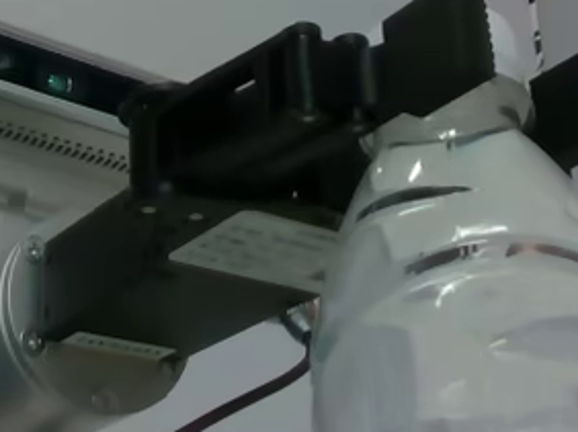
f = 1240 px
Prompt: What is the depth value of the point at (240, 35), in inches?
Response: ~31.9 in

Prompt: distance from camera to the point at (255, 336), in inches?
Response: ~32.9 in

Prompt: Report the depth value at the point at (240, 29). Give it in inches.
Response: ~31.9 in

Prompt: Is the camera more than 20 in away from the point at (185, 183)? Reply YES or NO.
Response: NO

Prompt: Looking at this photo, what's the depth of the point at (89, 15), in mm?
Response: ~780 mm

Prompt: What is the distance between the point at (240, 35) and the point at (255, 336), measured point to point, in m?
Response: ~0.202 m

